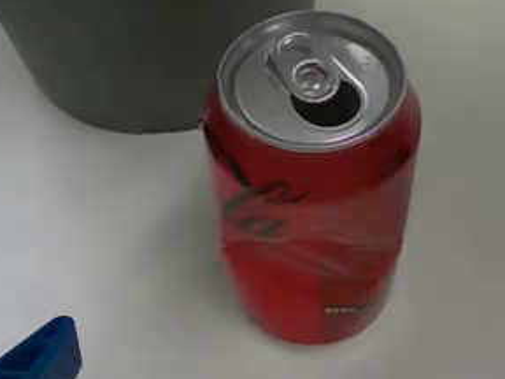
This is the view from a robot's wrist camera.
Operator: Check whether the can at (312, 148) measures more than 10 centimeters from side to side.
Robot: nope
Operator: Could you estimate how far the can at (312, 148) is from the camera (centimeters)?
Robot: 18.3 centimeters
